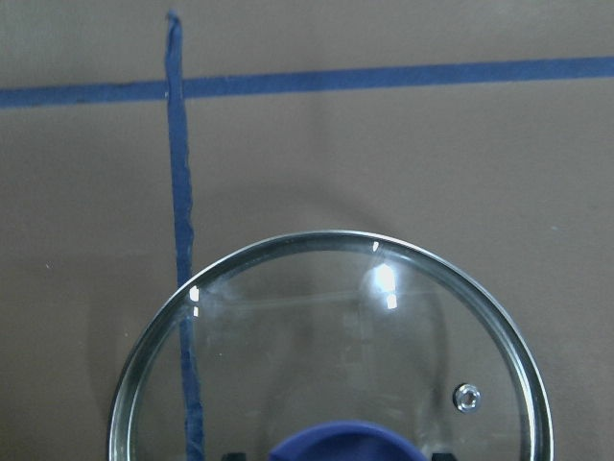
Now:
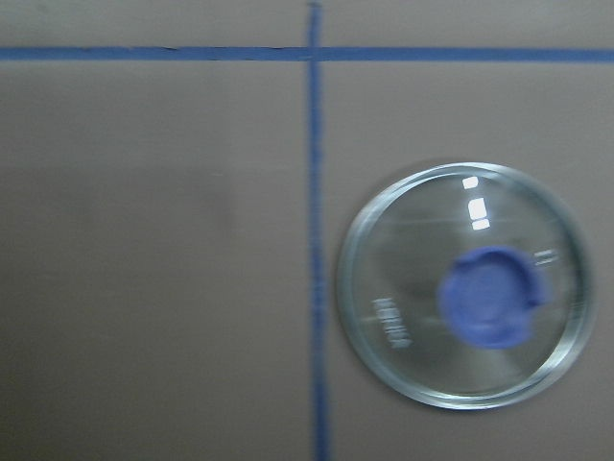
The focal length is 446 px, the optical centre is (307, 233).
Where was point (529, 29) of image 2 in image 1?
[478, 40]
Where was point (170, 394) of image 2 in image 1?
out of view
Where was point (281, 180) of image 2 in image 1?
[136, 270]
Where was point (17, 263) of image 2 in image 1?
out of view
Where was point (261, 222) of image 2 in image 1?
[111, 330]
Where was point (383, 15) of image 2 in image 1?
[267, 30]
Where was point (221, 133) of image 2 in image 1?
[47, 207]
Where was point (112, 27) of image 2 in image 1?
out of view
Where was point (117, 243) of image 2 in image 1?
out of view
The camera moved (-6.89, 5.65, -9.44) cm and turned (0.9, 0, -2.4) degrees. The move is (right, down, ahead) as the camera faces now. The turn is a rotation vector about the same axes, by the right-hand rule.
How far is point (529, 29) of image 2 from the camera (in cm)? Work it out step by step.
In image 1: (478, 40)
Lens distortion: small
Without the rotation = (478, 40) rotated by (-0.9, 0, 2.4) degrees = (485, 56)
Parallax in x = 485 − 529 = -44 px
Pixels from centre = 485 − 307 = 178 px
Depth = (focal length × move right − pixels from centre × move ahead) / parallax = (446 × (-6.89) − 178 × (-9.44)) / (-44) = (-3072.94 − (-1680.32)) / (-44) = -1392.62 / (-44) = 31.7 cm
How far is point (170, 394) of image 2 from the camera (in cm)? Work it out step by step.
In image 1: out of view, so can't triangulate
Depth ≈ 32.6 cm
